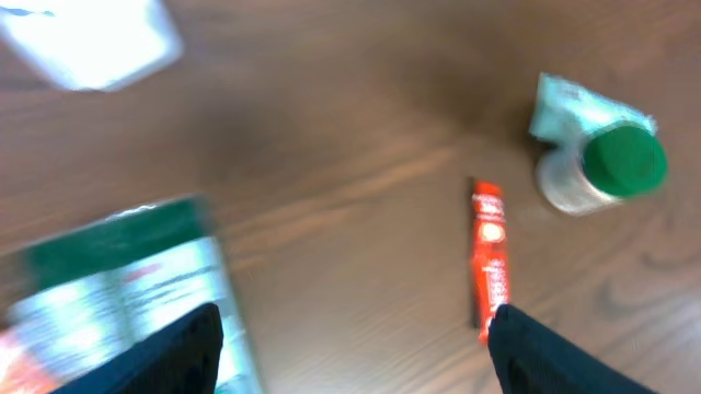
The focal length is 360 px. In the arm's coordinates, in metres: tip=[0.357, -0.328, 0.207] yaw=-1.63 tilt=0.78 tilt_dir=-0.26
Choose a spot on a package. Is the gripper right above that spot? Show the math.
Package: pixel (133, 269)
Going straight down, the gripper lands at: (299, 313)
Error right in the picture ~ -0.132 m
Error up in the picture ~ 0.030 m
Picture right, in the arm's axes = (cos(yaw), sin(yaw)) = (cos(-1.63), sin(-1.63)) = (-0.059, -0.998)
Picture up, in the arm's axes = (-sin(yaw), cos(yaw)) = (0.998, -0.059)
Move = error right * picture right + error up * picture up = -0.132 * (-0.059, -0.998) + 0.030 * (0.998, -0.059) = (0.038, 0.130) m
New position = tip + move = (0.357, -0.328) + (0.038, 0.130) = (0.395, -0.198) m
Length of the move = sqrt(0.038**2 + 0.130**2) = 0.135 m
Lined up (within 0.02 m)? 0.135 >= 0.02, so no
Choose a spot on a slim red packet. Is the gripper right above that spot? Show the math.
Slim red packet: pixel (490, 262)
Going straight down, the gripper lands at: (299, 313)
Error right in the picture ~ 0.177 m
Error up in the picture ~ 0.049 m
Picture right, in the arm's axes = (cos(yaw), sin(yaw)) = (cos(-1.63), sin(-1.63)) = (-0.059, -0.998)
Picture up, in the arm's axes = (-sin(yaw), cos(yaw)) = (0.998, -0.059)
Move = error right * picture right + error up * picture up = 0.177 * (-0.059, -0.998) + 0.049 * (0.998, -0.059) = (0.038, -0.180) m
New position = tip + move = (0.357, -0.328) + (0.038, -0.180) = (0.395, -0.508) m
Length of the move = sqrt(0.038**2 + (-0.180)**2) = 0.184 m
Lined up (within 0.02 m)? 0.184 >= 0.02, so no
